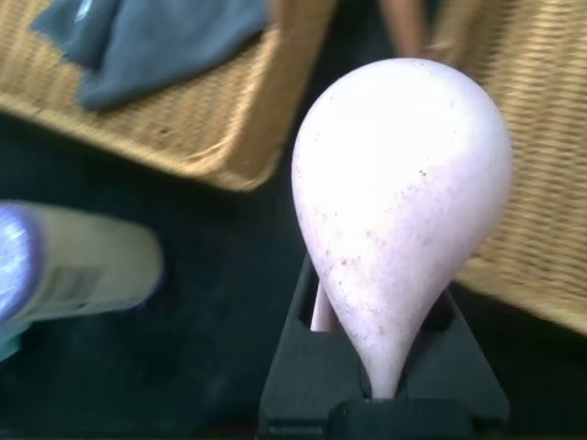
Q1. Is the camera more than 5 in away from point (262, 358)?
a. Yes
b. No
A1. a.

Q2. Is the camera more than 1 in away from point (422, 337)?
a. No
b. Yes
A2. b.

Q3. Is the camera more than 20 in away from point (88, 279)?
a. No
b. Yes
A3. a.

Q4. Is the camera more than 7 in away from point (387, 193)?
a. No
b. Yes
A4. a.

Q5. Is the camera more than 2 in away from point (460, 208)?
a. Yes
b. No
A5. a.

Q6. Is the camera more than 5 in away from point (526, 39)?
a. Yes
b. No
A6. a.

